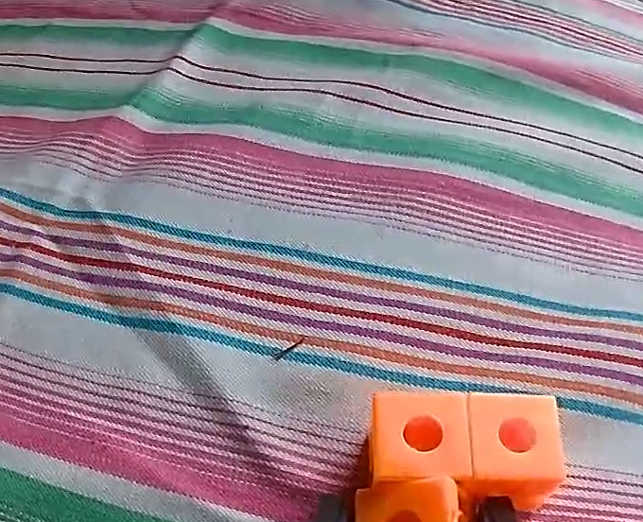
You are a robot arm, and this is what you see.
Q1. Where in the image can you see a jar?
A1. Not in view

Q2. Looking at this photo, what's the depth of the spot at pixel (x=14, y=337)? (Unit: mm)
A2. 141

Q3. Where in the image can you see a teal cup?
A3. No teal cup in this image

